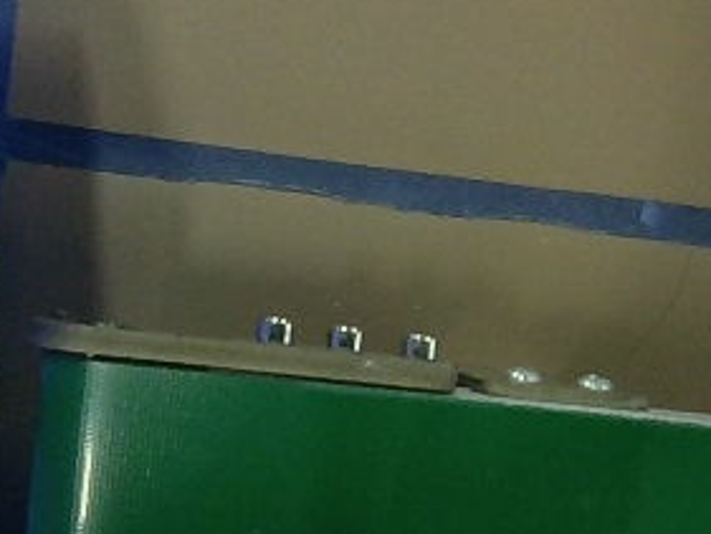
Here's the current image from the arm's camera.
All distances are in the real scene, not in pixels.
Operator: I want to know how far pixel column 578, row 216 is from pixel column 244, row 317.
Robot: The distance is about 8.8 cm.
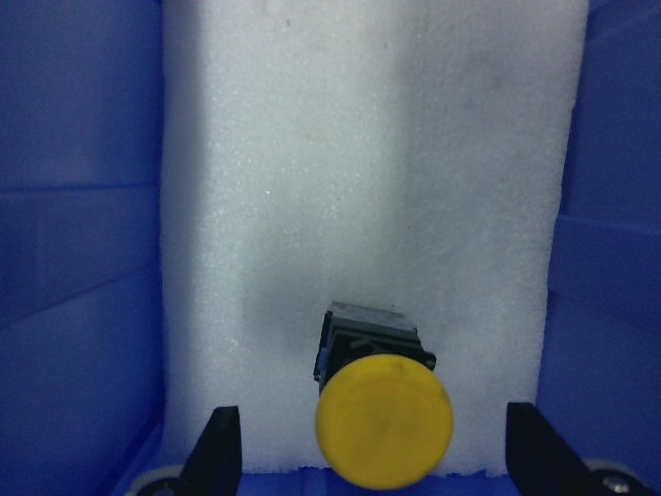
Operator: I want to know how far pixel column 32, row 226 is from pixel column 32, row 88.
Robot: The distance is about 3.3 cm.
